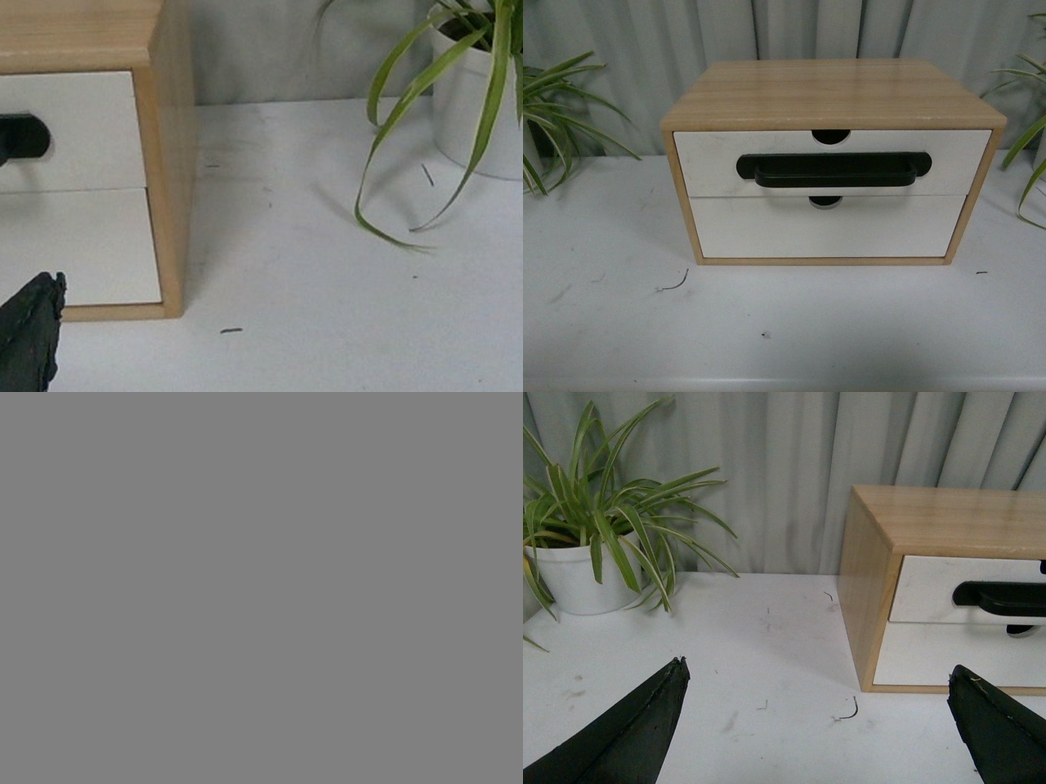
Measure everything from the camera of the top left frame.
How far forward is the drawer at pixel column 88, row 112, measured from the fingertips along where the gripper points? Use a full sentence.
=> To be level with the drawer at pixel column 88, row 112, the gripper must still advance 0.231 m.
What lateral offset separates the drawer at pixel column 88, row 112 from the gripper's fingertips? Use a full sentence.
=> The left-right offset of the drawer at pixel column 88, row 112 with respect to the end effector is 0.091 m left.
